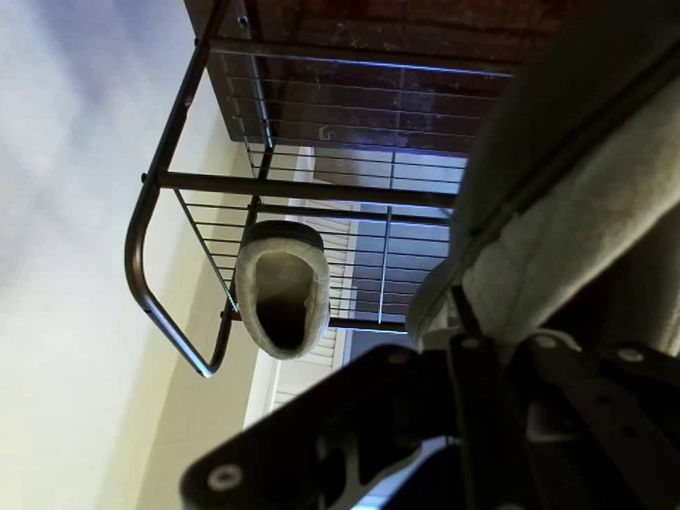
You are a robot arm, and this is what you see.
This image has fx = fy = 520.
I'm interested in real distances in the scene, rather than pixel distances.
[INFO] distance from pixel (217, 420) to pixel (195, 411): 6.2 cm
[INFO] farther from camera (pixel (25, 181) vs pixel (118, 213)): Pixel (118, 213)
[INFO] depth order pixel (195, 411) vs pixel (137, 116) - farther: Pixel (195, 411)
